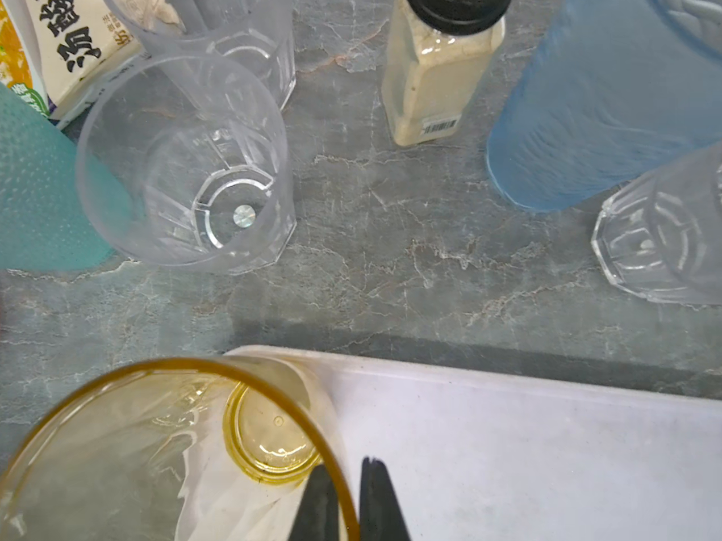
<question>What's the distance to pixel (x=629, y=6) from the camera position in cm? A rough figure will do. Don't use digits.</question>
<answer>eleven centimetres</answer>
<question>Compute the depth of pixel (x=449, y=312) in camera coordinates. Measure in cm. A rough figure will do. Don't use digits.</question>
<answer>twenty-three centimetres</answer>
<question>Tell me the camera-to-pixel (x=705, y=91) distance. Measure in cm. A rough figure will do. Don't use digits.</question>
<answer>eleven centimetres</answer>
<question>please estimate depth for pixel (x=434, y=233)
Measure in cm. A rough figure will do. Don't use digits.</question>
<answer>twenty-four centimetres</answer>
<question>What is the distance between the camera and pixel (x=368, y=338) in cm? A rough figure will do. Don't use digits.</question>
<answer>twenty-three centimetres</answer>
